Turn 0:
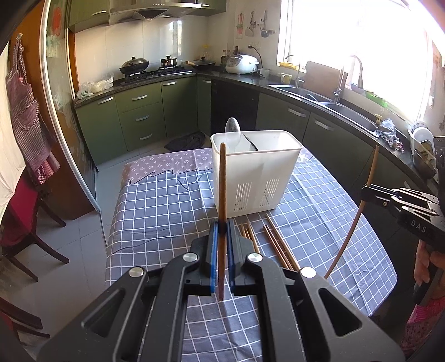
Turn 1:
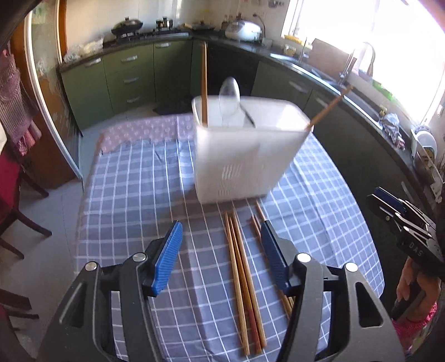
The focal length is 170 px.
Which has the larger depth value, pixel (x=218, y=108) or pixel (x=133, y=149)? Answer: pixel (x=133, y=149)
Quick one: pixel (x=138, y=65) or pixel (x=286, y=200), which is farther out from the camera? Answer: pixel (x=138, y=65)
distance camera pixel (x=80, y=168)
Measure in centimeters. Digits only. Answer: 105.9
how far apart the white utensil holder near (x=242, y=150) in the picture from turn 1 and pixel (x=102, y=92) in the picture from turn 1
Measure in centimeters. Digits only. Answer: 165.3
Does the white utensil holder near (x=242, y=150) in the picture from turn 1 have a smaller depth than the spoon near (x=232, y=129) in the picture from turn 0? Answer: yes
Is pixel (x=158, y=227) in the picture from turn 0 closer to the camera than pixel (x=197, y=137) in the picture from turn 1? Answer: no
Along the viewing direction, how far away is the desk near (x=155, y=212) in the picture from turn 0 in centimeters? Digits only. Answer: 34.7
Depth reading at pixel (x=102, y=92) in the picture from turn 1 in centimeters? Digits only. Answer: 112.0
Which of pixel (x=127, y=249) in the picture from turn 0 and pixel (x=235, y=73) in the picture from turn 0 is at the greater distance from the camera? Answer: pixel (x=235, y=73) in the picture from turn 0
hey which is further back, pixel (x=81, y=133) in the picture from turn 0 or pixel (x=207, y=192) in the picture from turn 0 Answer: pixel (x=81, y=133) in the picture from turn 0
